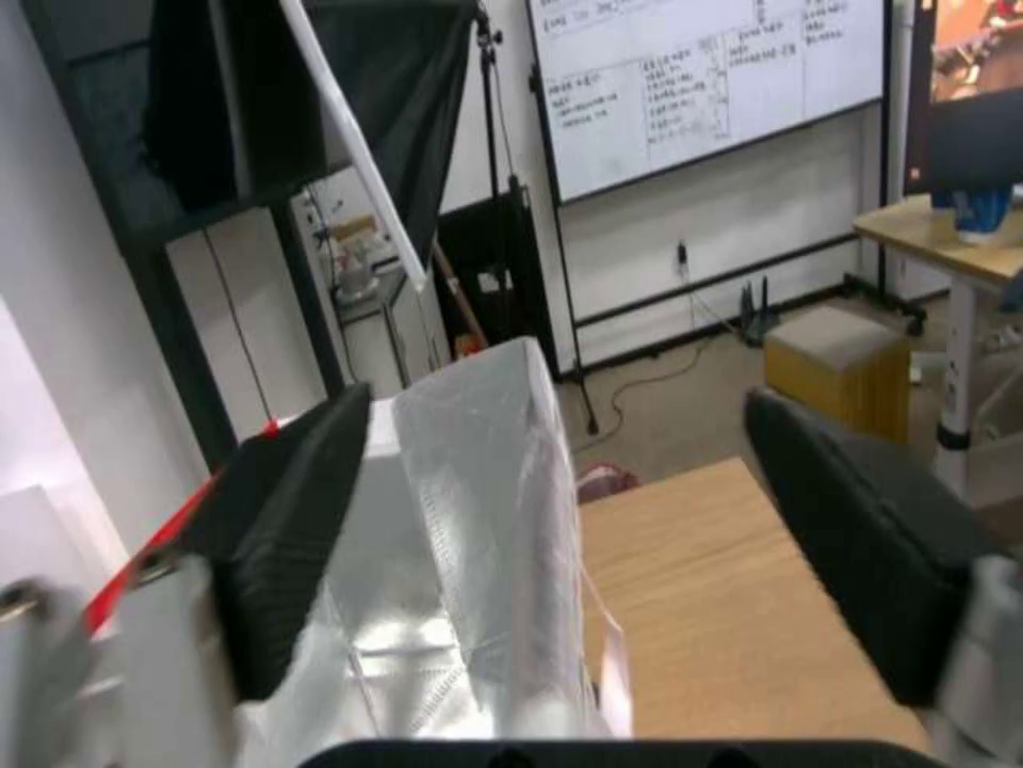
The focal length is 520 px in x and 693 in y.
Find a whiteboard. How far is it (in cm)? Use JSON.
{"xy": [655, 83], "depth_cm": 222.3}
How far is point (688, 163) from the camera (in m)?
2.352
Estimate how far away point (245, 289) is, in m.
1.159
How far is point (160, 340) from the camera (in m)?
0.773
